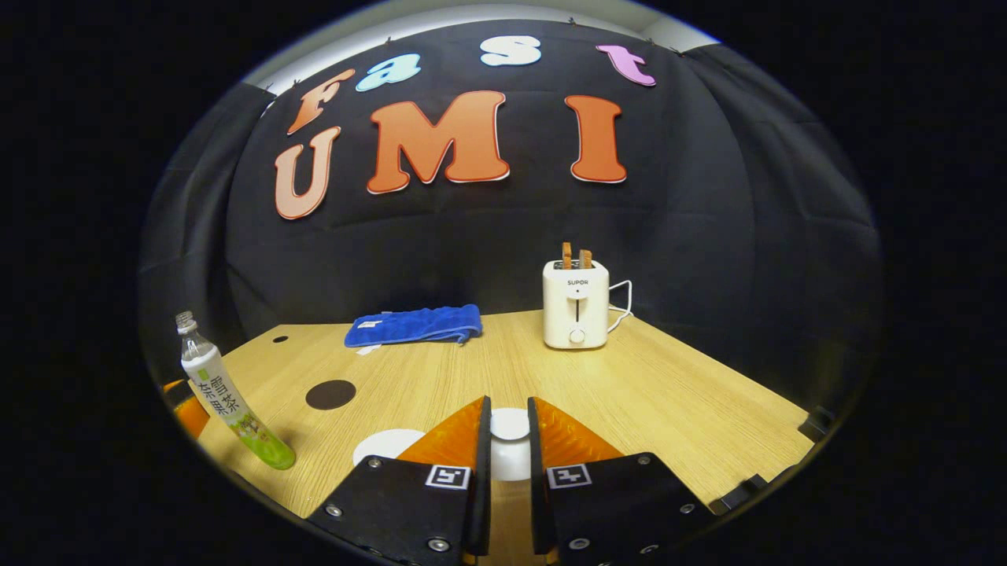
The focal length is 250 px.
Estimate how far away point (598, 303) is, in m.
0.423
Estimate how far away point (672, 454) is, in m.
0.156
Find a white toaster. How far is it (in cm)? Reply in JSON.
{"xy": [575, 288], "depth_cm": 42.2}
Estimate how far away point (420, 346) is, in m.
0.515
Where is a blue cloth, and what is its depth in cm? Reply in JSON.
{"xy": [449, 323], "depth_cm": 56.4}
